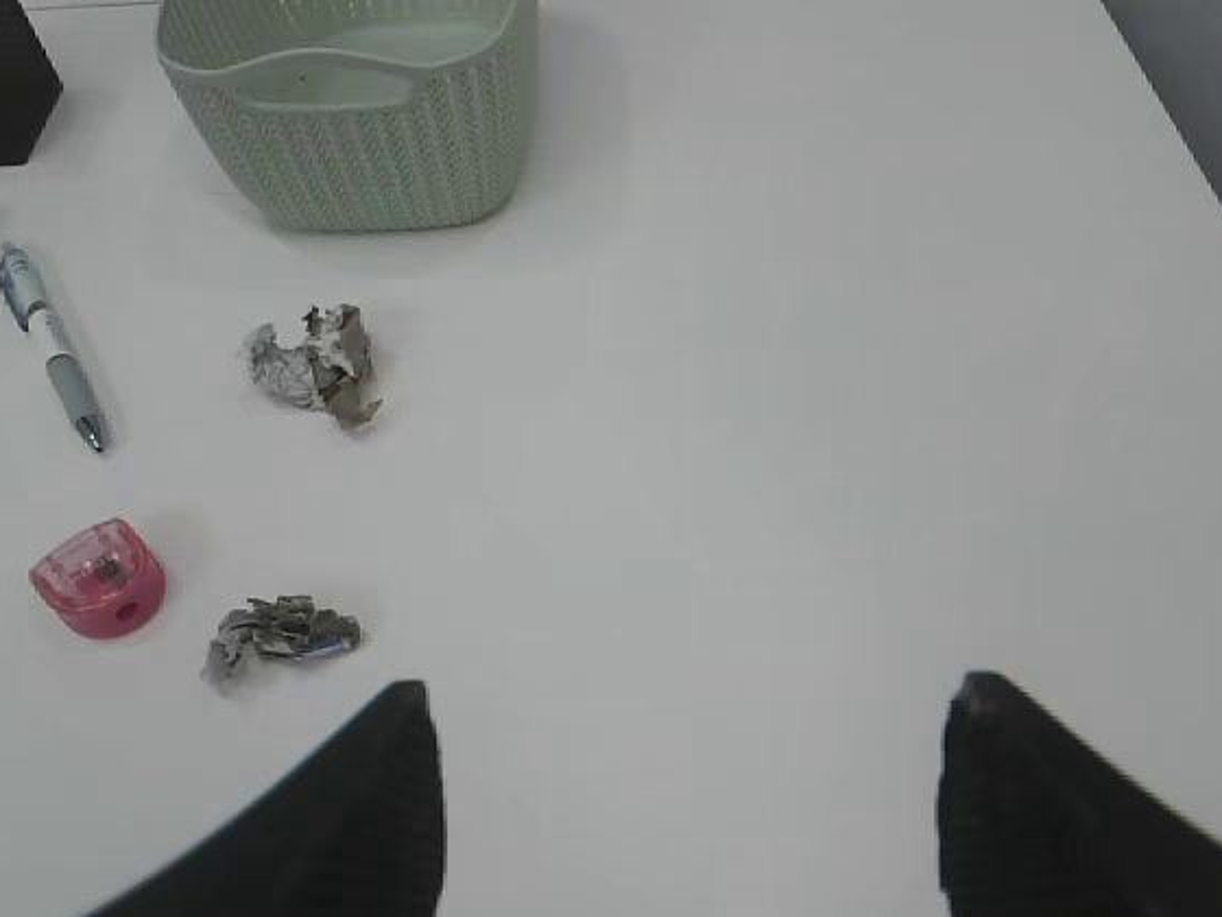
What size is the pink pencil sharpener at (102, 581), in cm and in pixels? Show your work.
Real span ≈ 4.2 cm
Edge pixels: (72, 537), (135, 631)
Span in the image = √((135 − 72)² + (631 − 537)²) = 113 px
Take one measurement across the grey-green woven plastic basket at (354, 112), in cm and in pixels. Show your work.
Real span ≈ 14.5 cm
Edge pixels: (190, 116), (533, 116)
Span in the image = 533 − 190 = 343 px
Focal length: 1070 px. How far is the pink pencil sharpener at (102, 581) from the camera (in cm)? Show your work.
Distance from the camera = focal length × real span / span in the image = 1070 × 4.2 / 113 = 39.8 cm
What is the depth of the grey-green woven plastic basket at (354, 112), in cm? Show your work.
Distance from the camera = focal length × real span / span in the image = 1070 × 14.5 / 343 = 45.2 cm
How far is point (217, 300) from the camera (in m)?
0.48
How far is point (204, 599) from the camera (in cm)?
38.9
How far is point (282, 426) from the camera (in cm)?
43.8
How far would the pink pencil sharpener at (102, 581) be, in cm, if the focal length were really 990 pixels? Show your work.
Distance from the camera = focal length × real span / span in the image = 990 × 4.2 / 113 = 36.8 cm
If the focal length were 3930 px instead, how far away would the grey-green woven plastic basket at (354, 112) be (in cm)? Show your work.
Distance from the camera = focal length × real span / span in the image = 3930 × 14.5 / 343 = 166.1 cm
